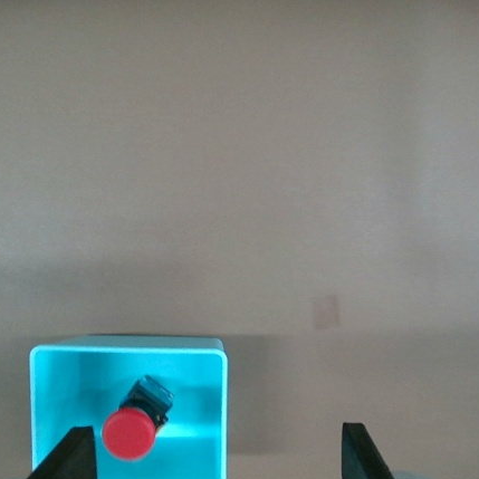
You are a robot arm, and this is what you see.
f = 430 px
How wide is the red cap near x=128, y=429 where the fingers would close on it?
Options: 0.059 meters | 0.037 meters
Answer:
0.037 meters
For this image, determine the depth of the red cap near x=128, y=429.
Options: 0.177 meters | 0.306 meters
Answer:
0.306 meters
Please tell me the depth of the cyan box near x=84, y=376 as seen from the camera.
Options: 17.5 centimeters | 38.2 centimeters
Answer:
38.2 centimeters
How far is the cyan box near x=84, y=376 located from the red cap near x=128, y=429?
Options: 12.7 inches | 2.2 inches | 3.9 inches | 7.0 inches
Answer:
3.9 inches
